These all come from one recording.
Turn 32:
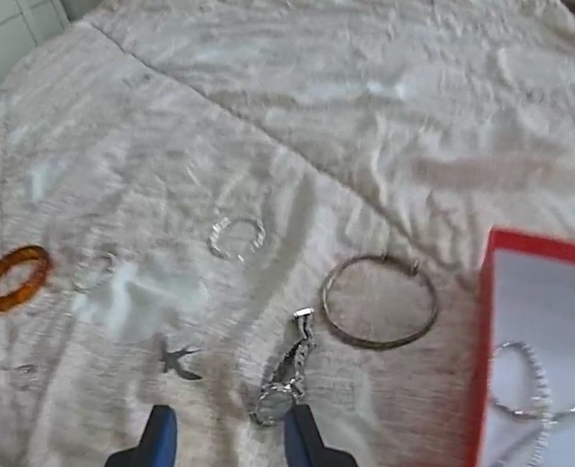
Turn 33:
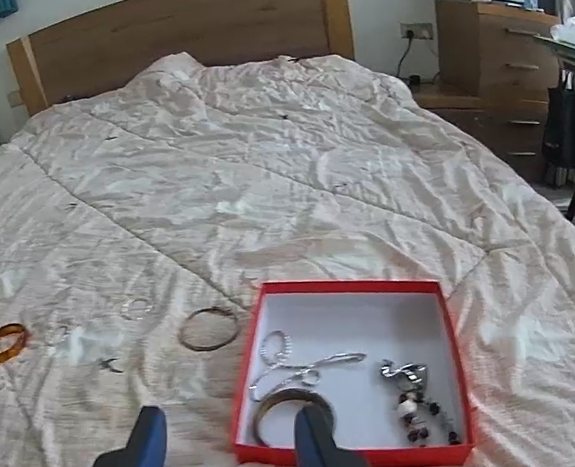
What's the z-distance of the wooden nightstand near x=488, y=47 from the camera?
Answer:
1503 millimeters
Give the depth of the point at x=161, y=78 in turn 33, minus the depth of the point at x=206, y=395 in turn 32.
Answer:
1157 millimeters
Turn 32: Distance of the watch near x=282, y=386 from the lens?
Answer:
207 millimeters
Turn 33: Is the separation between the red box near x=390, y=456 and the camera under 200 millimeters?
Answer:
no
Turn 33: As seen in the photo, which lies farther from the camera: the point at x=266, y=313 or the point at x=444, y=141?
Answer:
the point at x=444, y=141
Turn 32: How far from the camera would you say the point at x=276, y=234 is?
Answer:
289 millimeters
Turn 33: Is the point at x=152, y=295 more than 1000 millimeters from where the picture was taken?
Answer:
no
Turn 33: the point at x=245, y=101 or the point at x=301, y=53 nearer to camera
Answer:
the point at x=245, y=101
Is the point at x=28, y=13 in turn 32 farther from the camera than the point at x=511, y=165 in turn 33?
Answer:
no
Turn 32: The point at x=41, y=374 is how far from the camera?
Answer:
229 millimeters
